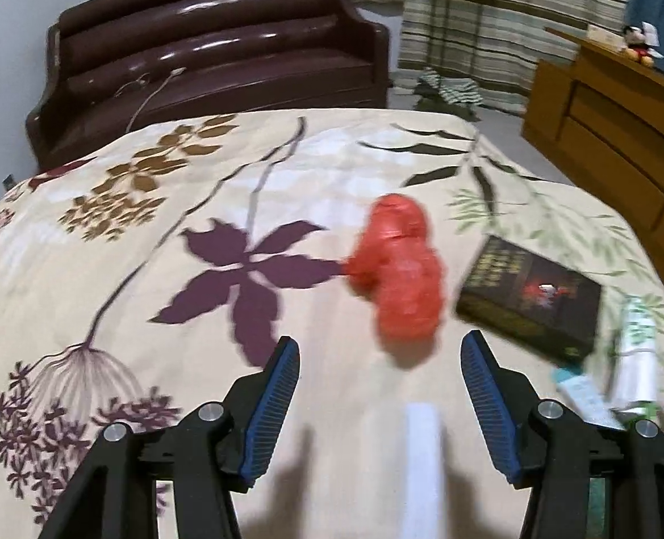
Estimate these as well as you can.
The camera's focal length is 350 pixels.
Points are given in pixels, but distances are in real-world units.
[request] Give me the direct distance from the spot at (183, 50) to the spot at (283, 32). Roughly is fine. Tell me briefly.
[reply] Looks like 23 in.
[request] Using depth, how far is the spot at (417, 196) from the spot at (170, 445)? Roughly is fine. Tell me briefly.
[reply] Just about 10 in.
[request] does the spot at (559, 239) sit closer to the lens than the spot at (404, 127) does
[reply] Yep
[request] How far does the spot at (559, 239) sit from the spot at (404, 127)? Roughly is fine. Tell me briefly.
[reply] About 10 in, straight-line.
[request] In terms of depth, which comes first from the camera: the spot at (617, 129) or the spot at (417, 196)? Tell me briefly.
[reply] Going with the spot at (417, 196).
